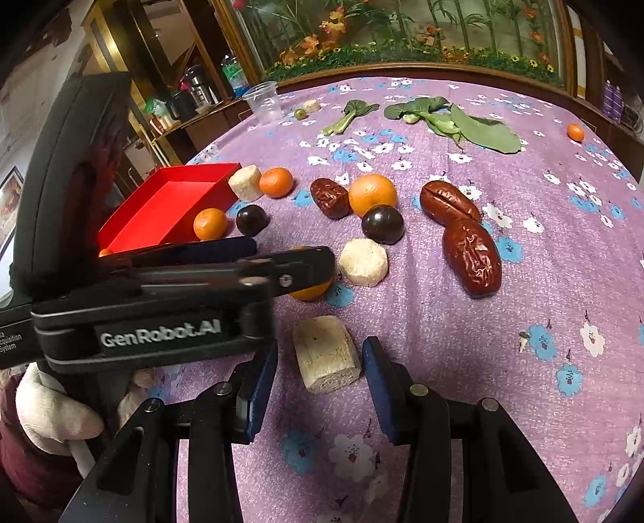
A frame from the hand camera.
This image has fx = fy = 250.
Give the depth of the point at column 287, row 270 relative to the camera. 9.8 centimetres.
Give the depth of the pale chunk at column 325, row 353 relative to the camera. 11.0 centimetres.
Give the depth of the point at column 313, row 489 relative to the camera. 8.8 centimetres.
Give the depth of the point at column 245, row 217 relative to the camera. 20.3 centimetres.
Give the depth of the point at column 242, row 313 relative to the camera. 6.3 centimetres.
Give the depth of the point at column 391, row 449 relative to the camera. 9.3 centimetres.
